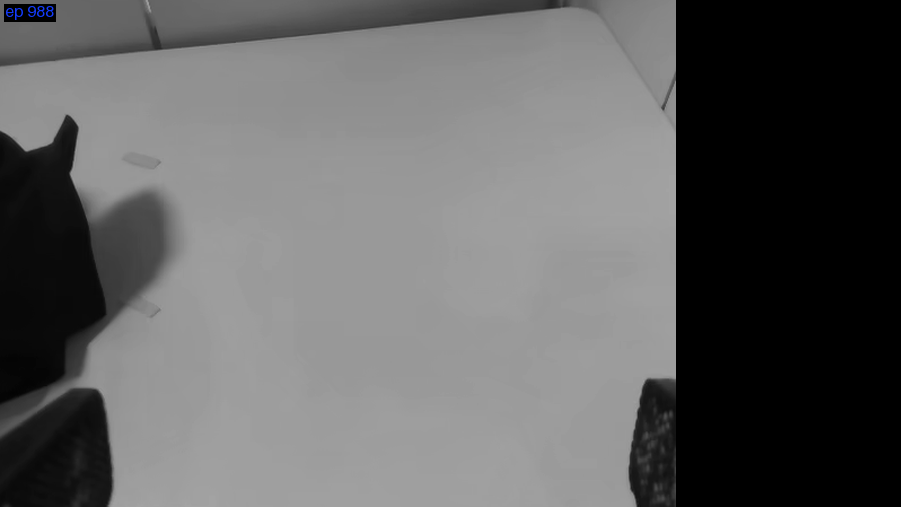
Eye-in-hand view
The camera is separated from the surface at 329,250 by 49.7 cm.
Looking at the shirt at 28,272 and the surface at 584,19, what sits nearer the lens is the shirt at 28,272.
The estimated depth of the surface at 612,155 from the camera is 55.3 cm.
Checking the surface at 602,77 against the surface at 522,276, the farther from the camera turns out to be the surface at 602,77.
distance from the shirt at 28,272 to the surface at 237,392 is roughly 14.4 cm
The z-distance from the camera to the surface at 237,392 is 42.3 cm.
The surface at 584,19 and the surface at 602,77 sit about 9.5 cm from each other.
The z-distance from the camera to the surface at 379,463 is 39.0 cm.
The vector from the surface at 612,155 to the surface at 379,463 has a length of 32.2 cm.
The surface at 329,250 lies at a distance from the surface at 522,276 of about 13.8 cm.
